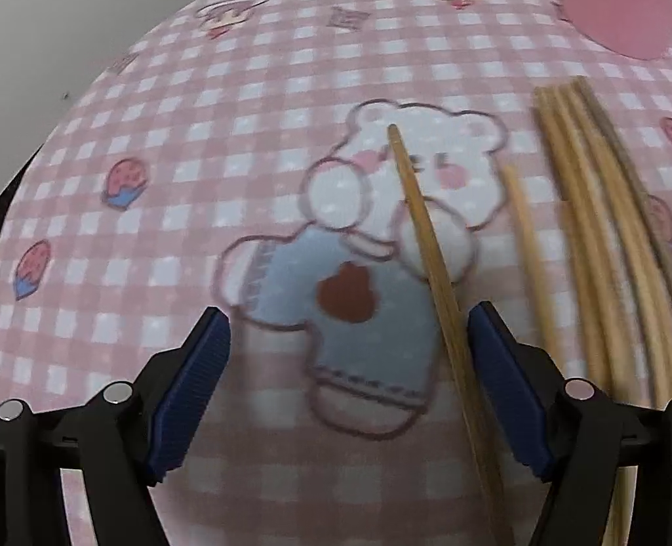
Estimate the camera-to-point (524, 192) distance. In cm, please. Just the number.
13.9
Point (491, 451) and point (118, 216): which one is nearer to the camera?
point (491, 451)
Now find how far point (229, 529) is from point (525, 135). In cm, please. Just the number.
18.3
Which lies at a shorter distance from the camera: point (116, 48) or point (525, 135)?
point (525, 135)
